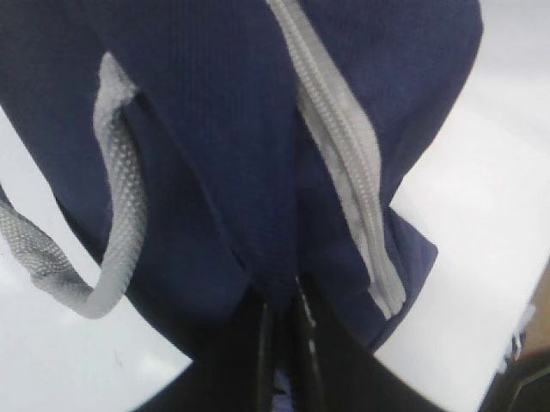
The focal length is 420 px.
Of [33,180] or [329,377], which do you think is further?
[33,180]

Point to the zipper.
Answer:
(343, 146)

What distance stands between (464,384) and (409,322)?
0.045m

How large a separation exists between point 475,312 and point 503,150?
0.123m

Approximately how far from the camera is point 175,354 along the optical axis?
0.293 meters

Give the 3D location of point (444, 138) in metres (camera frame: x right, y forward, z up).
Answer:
(0.130, 0.326, 0.041)

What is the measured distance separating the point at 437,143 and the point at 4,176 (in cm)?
37.1

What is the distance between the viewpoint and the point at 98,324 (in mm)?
311

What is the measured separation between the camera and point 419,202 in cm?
30.7

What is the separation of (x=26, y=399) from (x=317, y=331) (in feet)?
0.988

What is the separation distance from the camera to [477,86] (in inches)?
13.45

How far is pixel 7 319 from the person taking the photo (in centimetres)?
32.4

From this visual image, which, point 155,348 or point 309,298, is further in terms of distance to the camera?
point 155,348

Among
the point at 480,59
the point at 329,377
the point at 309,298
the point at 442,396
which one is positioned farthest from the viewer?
the point at 480,59

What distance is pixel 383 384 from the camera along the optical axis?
0.067 meters

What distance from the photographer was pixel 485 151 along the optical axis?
0.316 metres

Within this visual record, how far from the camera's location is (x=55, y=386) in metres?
0.296

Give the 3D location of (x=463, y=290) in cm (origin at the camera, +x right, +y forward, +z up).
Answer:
(12.2, 27.6, -6.4)
